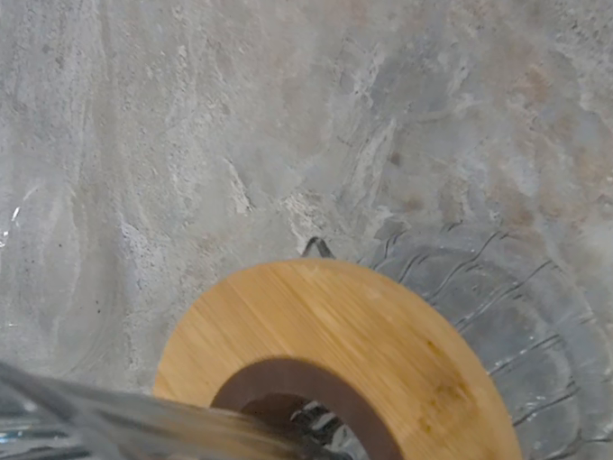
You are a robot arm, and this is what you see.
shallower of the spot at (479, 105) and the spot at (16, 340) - The spot at (479, 105).
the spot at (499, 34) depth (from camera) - 21 centimeters.
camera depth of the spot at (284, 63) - 26 centimeters.
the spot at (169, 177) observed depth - 31 centimeters.
